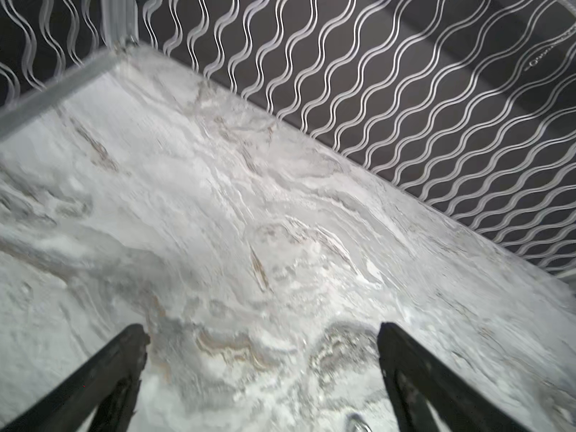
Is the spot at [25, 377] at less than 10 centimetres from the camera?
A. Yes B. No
B
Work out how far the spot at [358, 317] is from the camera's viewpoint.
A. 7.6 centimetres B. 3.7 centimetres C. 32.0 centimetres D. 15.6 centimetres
C
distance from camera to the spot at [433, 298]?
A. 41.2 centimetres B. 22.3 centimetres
A
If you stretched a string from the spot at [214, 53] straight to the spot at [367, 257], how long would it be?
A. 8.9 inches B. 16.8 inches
B
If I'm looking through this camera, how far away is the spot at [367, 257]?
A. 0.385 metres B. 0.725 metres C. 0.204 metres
A
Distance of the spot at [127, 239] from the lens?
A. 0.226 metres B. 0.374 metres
A
